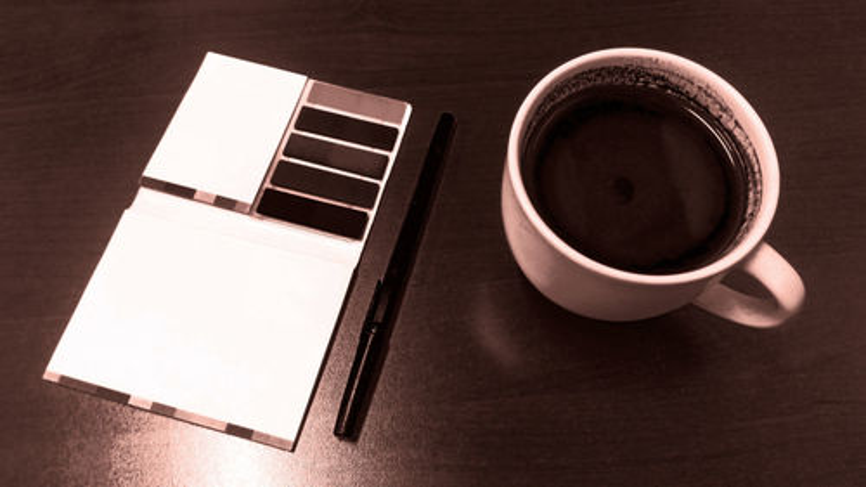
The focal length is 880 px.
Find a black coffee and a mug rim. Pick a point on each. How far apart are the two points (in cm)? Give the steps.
Black coffee: pixel (636, 179), depth: about 30.7 cm
Mug rim: pixel (690, 71), depth: about 29.6 cm
Gap across the image: about 3.9 cm
Depth gap = 30.7 - 29.6 = 1.1 cm
Distance = sqrt(gap across the image^2 + depth gap^2) = sqrt(3.9^2 + 1.1^2) = 4.1 cm
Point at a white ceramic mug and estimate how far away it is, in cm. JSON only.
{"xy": [652, 288], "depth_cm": 26.9}
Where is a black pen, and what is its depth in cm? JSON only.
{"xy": [394, 279], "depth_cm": 33.2}
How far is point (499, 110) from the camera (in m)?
0.37
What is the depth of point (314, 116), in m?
0.37
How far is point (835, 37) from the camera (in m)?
0.39
